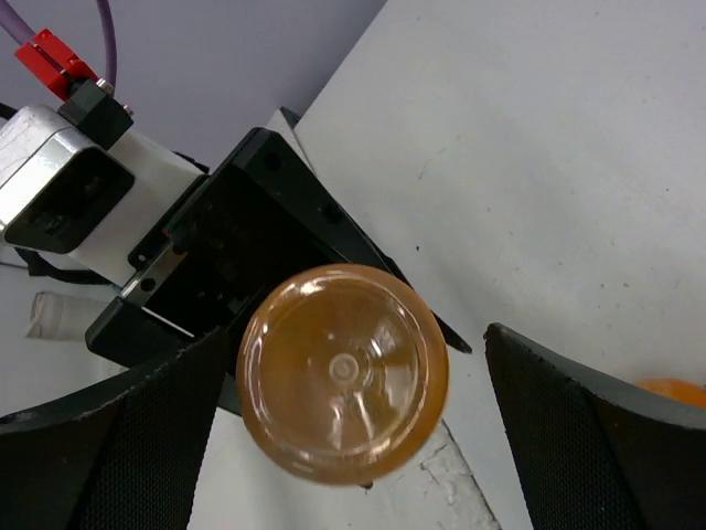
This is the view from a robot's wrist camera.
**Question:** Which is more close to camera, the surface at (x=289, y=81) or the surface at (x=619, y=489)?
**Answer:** surface at (x=619, y=489)

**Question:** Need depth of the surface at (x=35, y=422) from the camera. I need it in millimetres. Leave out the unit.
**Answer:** 73

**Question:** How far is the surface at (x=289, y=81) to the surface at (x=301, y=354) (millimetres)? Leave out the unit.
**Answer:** 611

